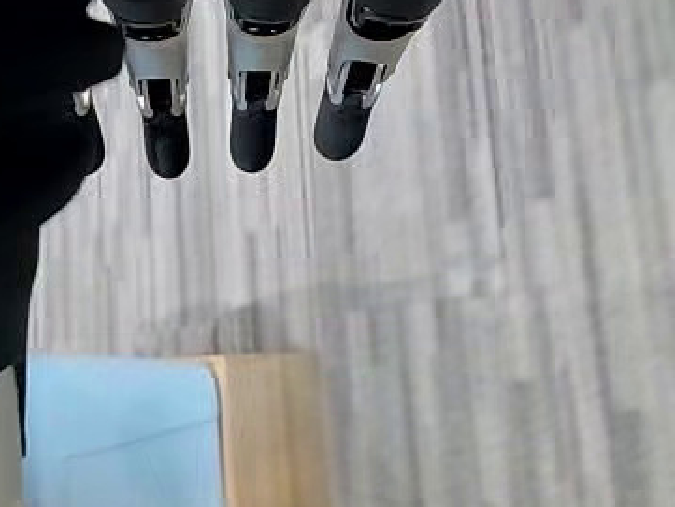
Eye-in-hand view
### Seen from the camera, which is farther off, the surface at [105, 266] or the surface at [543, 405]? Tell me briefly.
Looks like the surface at [105, 266].

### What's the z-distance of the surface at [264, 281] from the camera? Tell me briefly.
Roughly 31.4 in.

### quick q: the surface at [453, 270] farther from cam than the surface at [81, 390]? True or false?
True.

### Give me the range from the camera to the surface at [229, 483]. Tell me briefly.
Roughly 23.9 in from the viewpoint.

